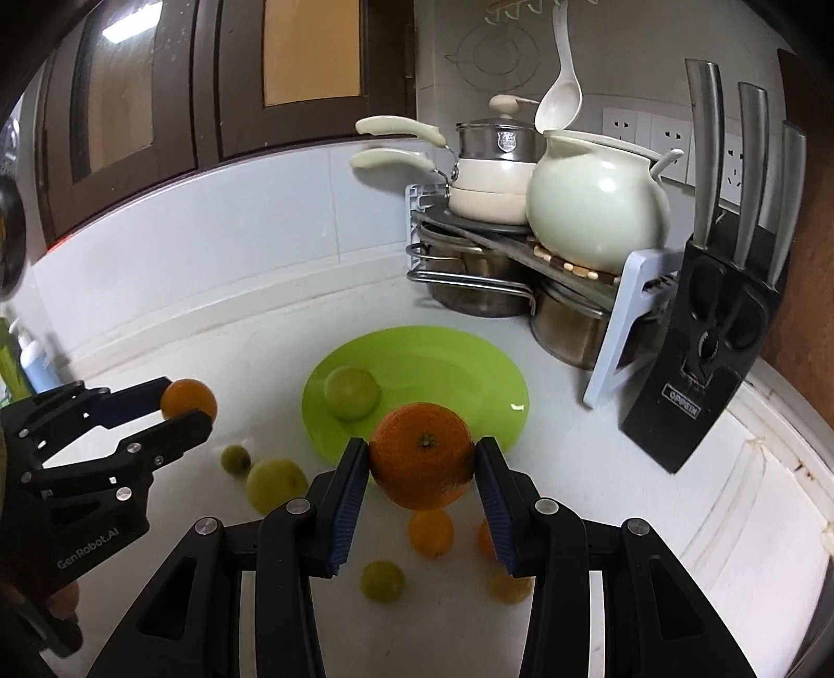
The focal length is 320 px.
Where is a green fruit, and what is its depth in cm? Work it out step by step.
Location: (352, 392)
Edge pixels: (331, 370), (369, 414)
Size in pixels = sqrt((369 - 331)**2 + (414 - 370)**2) = 58 px
Real size ~ 5.3 cm
Depth = focal length * real size / size in pixels = 320 * 5.3 / 58 = 29.2 cm
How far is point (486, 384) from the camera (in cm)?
33.3
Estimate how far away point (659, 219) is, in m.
0.208
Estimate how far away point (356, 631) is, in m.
0.151
